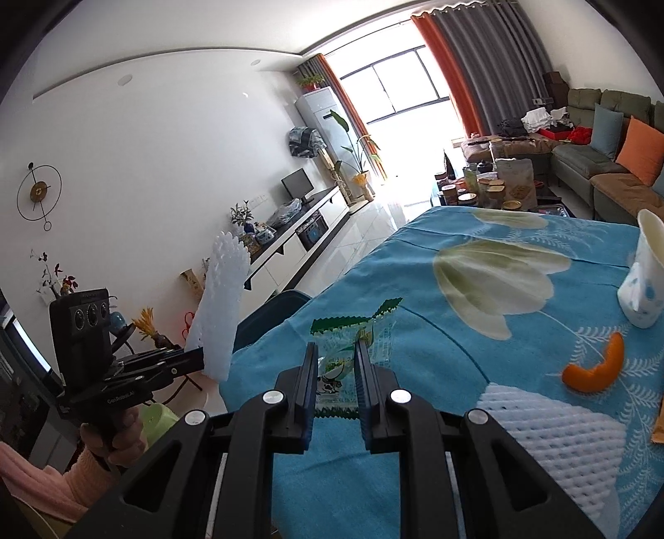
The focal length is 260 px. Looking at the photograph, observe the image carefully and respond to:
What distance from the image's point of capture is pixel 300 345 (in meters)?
0.265

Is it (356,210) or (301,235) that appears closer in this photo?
(301,235)

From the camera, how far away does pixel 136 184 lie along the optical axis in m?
1.263

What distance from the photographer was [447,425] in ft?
0.222

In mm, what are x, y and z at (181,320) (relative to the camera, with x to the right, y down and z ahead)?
(-1036, 221, 1493)

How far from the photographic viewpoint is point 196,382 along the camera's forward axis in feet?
4.787

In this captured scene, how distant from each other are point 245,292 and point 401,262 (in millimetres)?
1480

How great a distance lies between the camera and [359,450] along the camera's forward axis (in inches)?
5.76

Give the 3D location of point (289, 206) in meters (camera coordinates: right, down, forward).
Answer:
(-0.420, -0.756, 2.268)

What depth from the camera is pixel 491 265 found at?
225mm

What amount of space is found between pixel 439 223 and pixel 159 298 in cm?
167.8

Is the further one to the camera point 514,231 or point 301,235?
point 301,235

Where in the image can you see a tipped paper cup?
[647,286]

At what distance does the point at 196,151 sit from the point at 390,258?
2088mm

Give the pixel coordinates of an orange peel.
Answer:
(597, 369)

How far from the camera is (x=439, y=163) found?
309.9 cm

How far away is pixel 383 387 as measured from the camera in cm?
8.4

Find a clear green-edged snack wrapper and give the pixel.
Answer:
(352, 336)

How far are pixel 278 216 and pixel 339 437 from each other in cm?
222.7
